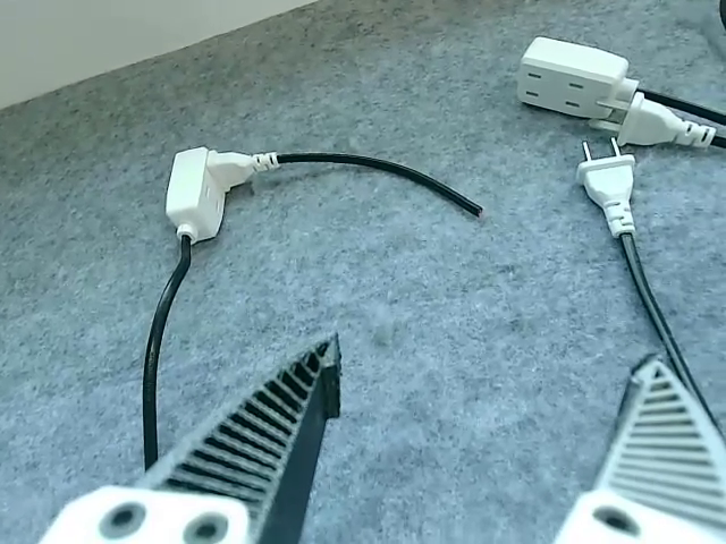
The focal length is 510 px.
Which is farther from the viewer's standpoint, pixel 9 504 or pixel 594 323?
pixel 9 504

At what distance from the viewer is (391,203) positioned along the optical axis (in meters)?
0.266

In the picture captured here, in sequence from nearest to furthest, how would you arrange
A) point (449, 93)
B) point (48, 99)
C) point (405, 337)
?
point (405, 337)
point (449, 93)
point (48, 99)

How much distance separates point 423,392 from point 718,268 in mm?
127

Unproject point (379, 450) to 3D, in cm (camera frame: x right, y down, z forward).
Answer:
(0.7, 6.9, 19.8)

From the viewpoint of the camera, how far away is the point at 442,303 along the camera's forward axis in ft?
0.742

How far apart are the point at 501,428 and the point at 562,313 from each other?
0.178 feet

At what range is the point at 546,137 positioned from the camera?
0.264 m

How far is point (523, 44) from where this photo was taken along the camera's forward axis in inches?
12.17

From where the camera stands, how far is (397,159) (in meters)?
0.283

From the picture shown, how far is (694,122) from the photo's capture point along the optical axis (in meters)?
0.245

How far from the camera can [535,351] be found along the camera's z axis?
0.204 metres

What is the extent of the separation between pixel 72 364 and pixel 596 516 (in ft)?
0.862

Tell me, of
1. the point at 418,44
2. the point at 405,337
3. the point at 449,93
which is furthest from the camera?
the point at 418,44

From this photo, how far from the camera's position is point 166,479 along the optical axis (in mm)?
83

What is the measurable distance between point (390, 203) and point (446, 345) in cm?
8.7

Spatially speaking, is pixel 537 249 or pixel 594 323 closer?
pixel 594 323

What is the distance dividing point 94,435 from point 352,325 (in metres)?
0.128

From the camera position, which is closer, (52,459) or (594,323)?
(594,323)

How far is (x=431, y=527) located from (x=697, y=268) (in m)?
0.145

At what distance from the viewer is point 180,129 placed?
35.2cm

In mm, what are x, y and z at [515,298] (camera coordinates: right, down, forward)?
(65, 11, 219)

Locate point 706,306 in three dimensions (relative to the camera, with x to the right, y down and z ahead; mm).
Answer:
(132, 13, 197)
